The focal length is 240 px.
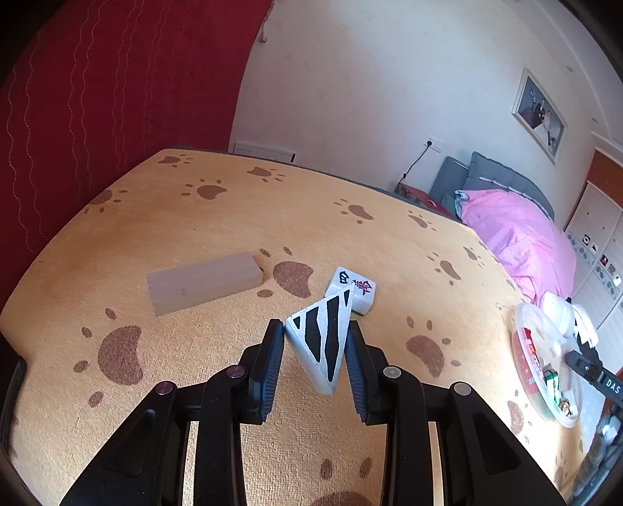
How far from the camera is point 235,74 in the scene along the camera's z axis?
0.894 metres

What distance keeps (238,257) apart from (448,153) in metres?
1.913

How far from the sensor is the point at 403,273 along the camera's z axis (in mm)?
267

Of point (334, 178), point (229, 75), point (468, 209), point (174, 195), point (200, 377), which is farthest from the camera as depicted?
point (468, 209)

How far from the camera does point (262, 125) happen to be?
1.319m

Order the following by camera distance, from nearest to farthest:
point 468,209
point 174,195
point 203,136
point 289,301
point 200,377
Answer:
1. point 200,377
2. point 289,301
3. point 174,195
4. point 203,136
5. point 468,209

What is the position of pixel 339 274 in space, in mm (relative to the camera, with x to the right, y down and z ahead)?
(23, 9, 201)

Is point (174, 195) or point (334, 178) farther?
point (334, 178)

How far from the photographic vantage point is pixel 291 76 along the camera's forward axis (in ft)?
3.703

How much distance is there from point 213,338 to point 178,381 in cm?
3.9

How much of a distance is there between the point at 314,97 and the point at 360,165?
1.859 ft

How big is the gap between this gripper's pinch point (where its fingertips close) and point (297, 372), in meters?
0.039

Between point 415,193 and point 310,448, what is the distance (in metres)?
1.619

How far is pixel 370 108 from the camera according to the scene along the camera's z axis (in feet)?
4.233

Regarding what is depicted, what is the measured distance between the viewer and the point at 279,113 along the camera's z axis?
1.279 meters

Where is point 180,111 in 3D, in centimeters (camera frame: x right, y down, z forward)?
(-32.9, -38.3, 44.6)

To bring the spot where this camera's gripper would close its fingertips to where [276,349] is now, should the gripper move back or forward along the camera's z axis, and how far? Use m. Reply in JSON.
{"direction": "back", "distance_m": 0.033}

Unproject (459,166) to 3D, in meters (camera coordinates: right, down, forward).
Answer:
(1.114, -0.743, 1.458)

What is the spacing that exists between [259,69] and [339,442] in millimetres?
1634

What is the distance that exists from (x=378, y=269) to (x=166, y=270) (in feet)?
0.681

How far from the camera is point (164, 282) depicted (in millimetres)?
147

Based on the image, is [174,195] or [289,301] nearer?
[289,301]

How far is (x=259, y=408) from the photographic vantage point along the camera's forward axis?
0.066 metres

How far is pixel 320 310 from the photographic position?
11.3 cm

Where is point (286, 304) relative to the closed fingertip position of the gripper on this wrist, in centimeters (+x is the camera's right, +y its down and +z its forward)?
(-2.0, -0.4, 5.5)

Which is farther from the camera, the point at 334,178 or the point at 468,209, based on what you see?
the point at 468,209

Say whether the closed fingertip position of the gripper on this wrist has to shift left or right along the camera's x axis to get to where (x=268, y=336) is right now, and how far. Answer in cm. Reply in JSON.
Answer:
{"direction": "left", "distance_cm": 1.9}
